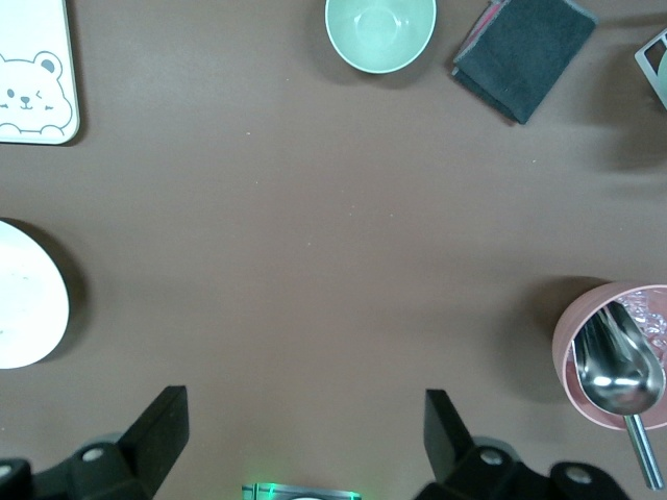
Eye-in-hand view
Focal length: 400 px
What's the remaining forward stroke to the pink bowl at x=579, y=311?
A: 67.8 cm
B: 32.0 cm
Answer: B: 32.0 cm
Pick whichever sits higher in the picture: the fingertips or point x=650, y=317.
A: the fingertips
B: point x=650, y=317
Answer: B: point x=650, y=317
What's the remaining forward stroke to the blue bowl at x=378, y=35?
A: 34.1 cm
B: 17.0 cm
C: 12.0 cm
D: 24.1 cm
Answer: A: 34.1 cm
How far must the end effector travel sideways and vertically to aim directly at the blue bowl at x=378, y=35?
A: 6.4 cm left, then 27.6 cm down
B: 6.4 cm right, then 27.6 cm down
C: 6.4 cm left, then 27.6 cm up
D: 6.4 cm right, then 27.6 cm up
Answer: D: 6.4 cm right, then 27.6 cm up
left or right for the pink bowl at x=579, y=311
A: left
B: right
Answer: B: right
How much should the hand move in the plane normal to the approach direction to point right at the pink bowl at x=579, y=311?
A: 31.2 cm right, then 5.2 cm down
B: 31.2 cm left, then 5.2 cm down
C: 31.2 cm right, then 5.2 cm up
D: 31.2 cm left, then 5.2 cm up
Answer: A: 31.2 cm right, then 5.2 cm down
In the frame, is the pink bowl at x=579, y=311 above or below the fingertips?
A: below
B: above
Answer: B: above
